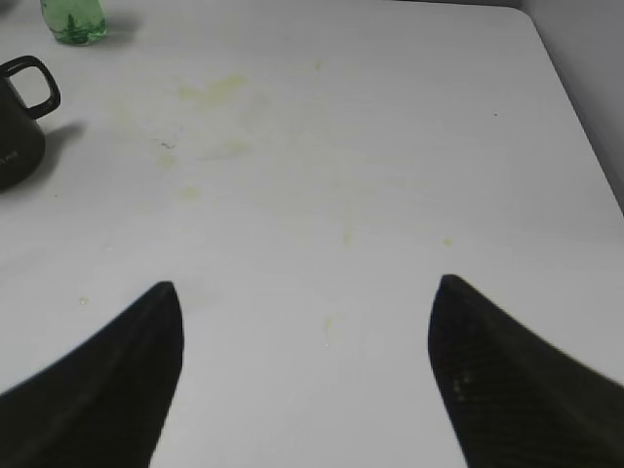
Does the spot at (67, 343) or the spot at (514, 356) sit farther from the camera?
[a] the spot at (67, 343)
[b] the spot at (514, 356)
a
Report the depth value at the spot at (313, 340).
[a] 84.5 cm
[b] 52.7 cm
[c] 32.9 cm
c
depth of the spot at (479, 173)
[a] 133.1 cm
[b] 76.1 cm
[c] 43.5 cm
c
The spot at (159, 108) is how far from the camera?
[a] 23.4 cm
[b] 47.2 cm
b
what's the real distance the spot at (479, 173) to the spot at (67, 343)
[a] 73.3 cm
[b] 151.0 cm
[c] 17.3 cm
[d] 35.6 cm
d
